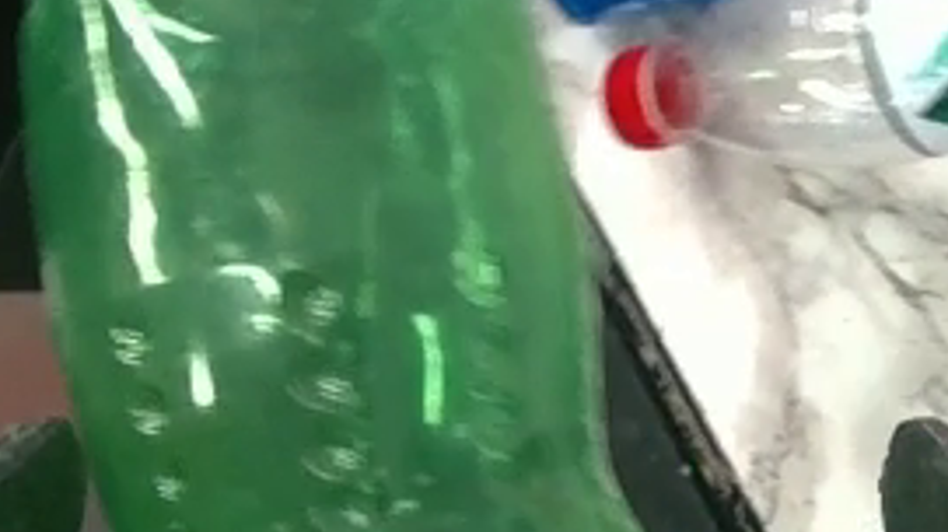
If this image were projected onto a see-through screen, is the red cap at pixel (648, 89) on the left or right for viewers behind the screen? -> left
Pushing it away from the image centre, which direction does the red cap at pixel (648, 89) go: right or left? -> right
